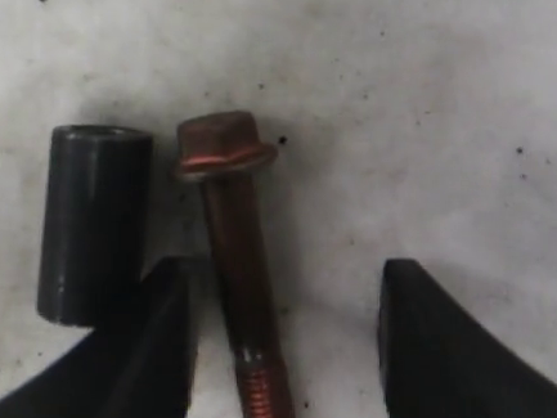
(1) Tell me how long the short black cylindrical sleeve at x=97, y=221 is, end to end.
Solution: 3.4 cm.
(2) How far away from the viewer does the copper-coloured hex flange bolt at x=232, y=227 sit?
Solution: 11.3 cm.
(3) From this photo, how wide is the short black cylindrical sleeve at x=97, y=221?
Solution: 1.7 cm.
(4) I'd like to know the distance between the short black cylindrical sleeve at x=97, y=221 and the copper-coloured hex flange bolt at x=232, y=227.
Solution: 2.3 cm.
